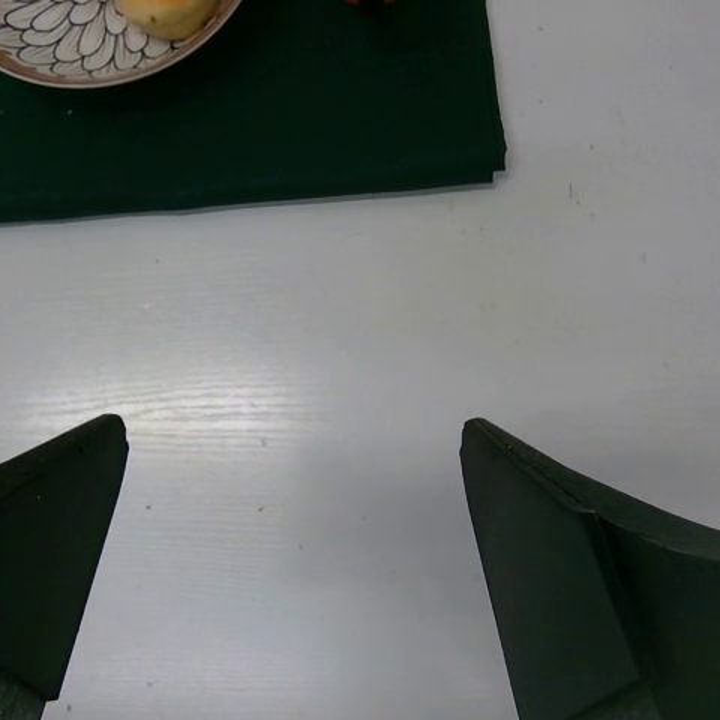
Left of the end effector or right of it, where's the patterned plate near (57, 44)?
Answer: Left!
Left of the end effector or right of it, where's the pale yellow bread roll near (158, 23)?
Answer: Left!
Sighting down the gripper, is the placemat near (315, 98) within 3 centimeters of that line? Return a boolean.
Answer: false
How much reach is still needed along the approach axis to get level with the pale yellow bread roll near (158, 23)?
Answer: 276 millimeters from the fingertips.
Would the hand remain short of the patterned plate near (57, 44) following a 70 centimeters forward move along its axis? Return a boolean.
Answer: false
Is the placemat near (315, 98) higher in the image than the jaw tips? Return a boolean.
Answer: True.
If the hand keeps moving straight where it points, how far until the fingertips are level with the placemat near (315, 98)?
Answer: I'd say 265 millimeters.
